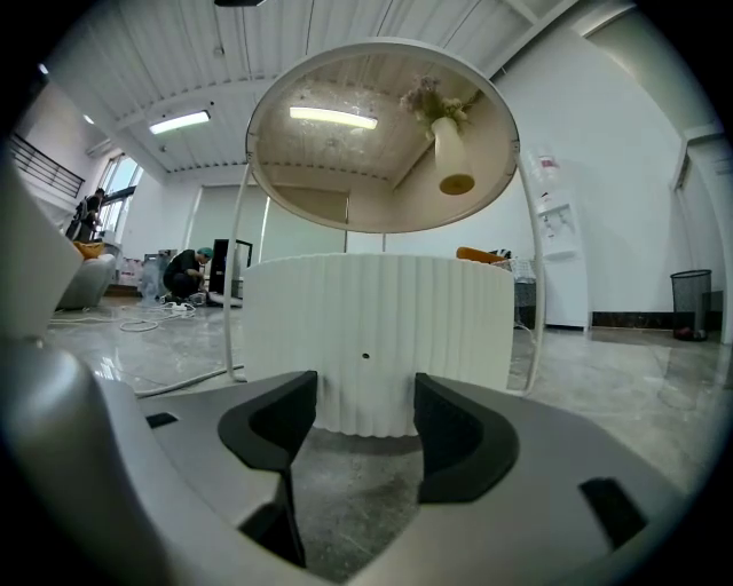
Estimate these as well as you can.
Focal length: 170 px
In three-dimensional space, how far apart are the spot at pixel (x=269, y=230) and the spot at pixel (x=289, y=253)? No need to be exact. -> 0.6 m
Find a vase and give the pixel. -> (x=454, y=150)
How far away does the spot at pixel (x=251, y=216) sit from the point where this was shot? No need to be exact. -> 3.0 m
